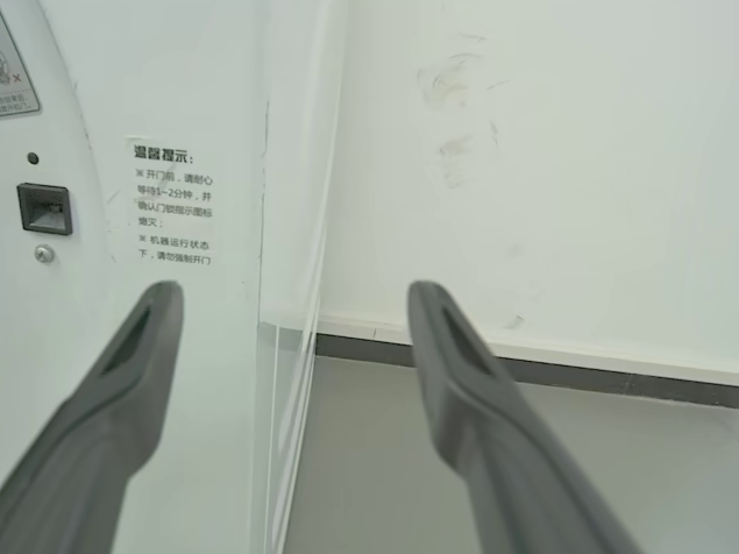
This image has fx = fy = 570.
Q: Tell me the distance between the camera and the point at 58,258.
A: 9.7 in
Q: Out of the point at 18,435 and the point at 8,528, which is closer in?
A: the point at 8,528
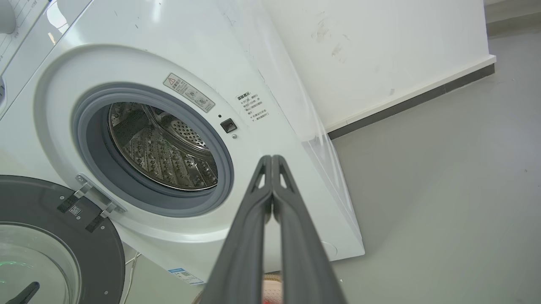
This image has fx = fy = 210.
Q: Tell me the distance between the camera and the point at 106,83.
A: 13.5 in
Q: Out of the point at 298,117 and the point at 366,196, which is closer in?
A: the point at 298,117
